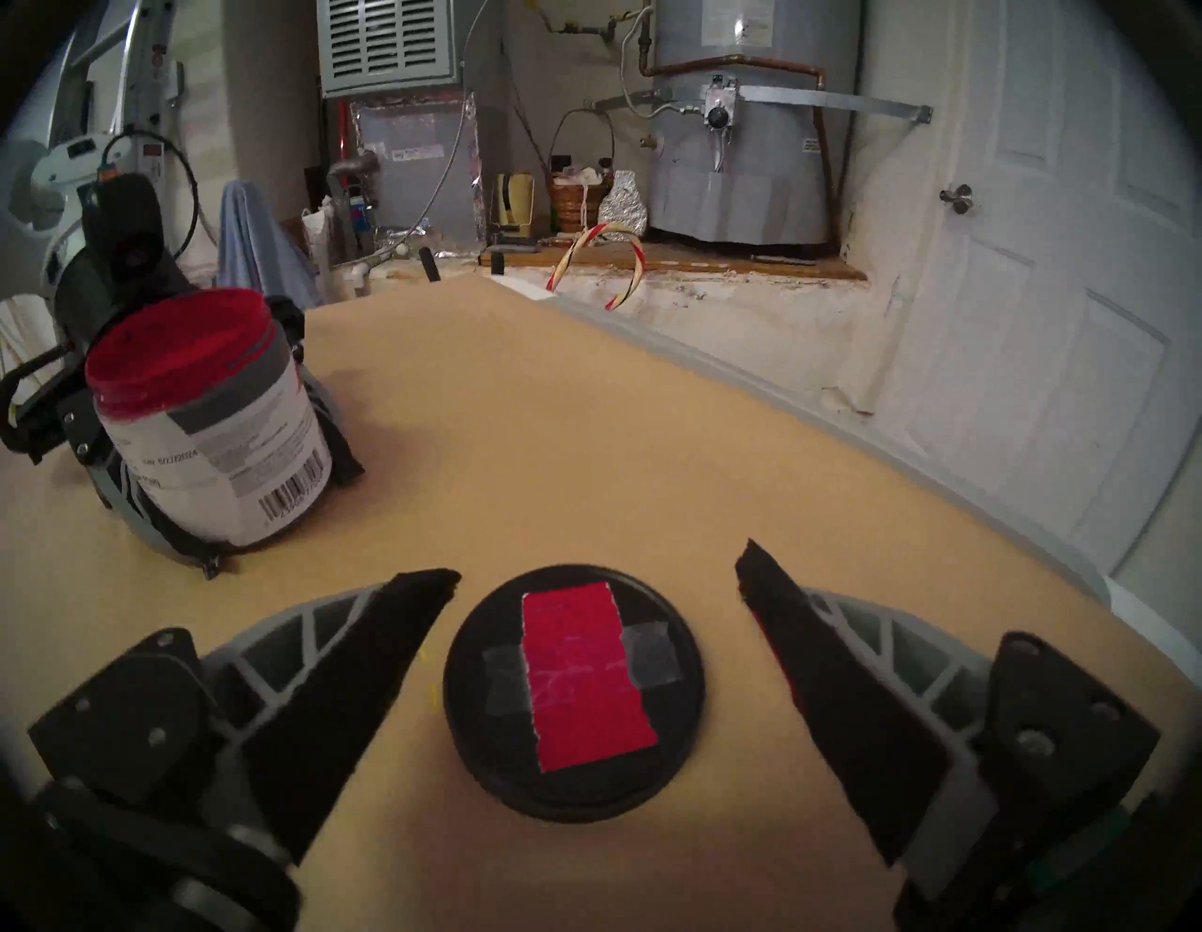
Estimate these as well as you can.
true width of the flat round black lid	7.1 cm
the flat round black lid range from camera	11.8 cm
